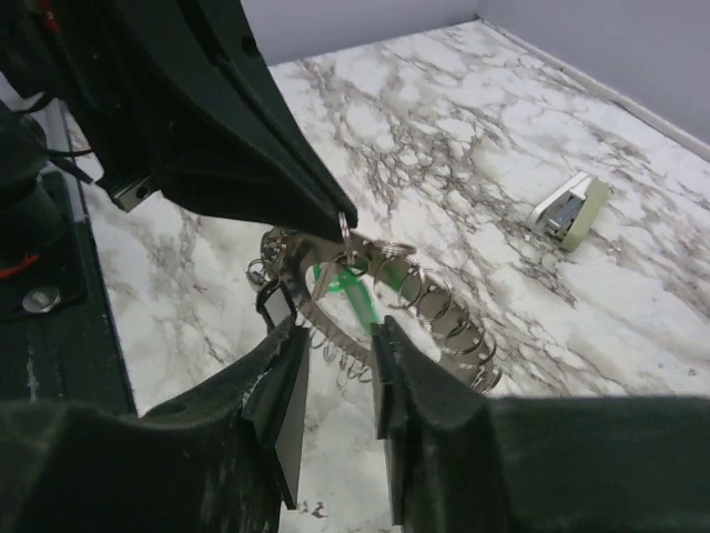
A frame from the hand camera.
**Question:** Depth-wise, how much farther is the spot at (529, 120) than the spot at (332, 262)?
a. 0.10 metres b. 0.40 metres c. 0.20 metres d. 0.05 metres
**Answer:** b

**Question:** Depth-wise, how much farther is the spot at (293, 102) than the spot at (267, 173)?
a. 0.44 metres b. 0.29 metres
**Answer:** a

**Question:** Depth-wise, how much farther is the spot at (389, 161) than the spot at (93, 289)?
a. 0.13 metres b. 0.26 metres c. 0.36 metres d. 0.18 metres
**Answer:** a

